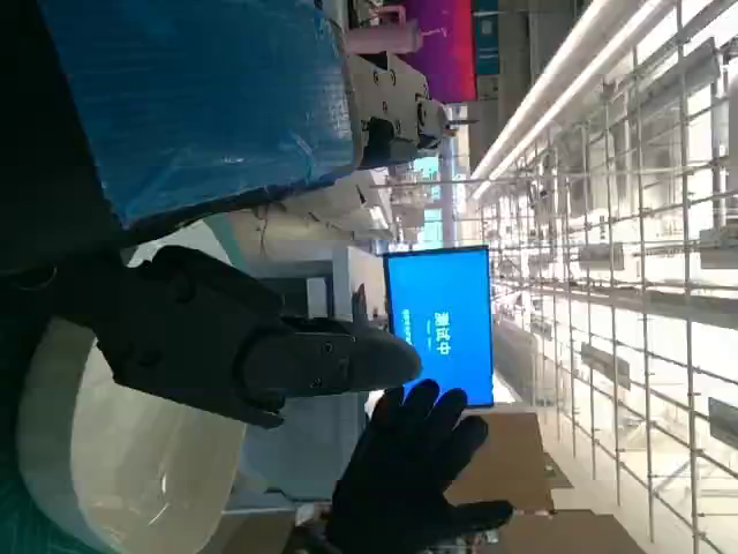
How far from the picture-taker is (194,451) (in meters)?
0.403

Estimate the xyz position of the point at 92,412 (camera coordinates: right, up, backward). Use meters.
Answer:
(-0.179, -0.086, -0.292)

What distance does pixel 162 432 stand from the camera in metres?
0.375

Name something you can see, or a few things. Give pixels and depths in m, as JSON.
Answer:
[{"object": "plate", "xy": [105, 463], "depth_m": 0.301}]

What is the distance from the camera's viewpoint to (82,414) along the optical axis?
0.928 ft

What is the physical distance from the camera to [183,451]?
397mm

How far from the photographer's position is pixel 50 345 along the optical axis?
0.231m

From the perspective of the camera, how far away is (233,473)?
1.343 ft

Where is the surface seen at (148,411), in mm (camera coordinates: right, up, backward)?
(-174, -104, -356)

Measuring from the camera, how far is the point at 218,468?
40.7cm

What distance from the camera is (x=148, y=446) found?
1.159 feet
